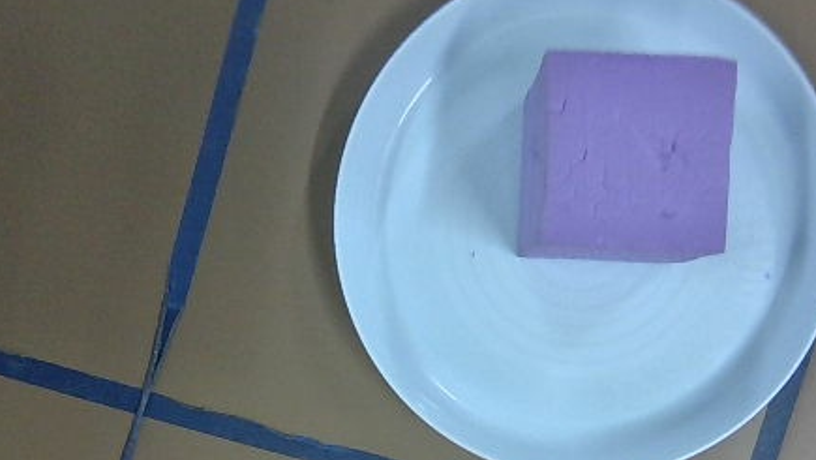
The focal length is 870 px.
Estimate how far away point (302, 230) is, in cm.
35.2
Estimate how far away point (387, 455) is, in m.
0.36
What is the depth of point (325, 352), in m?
0.36
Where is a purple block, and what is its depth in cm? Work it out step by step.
Location: (623, 130)
Edges: (623, 260), (631, 55)
Size in pixels = √((631 - 623)² + (260 - 55)²) = 205 px
Actual size ≈ 6.6 cm
Depth = focal length × actual size / size in pixels = 870 × 6.6 / 205 = 28.0 cm
